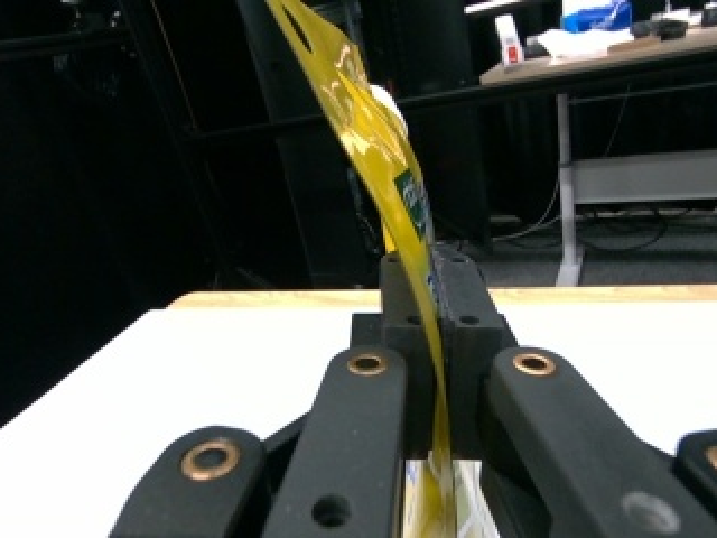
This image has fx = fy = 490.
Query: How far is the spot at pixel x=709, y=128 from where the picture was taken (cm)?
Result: approximately 152.0 centimetres
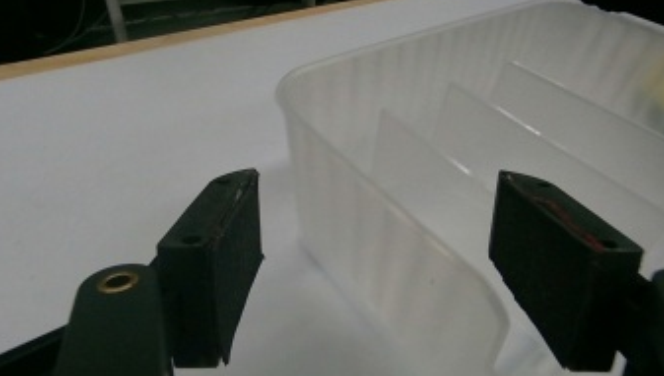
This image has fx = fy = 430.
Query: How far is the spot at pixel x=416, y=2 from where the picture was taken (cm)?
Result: approximately 51.7 centimetres
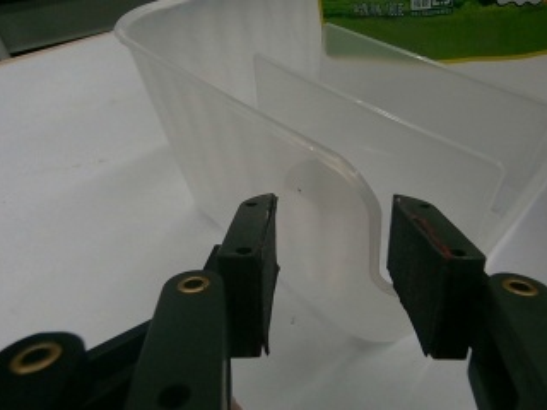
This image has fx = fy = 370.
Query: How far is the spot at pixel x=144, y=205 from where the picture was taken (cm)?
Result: approximately 20.1 centimetres
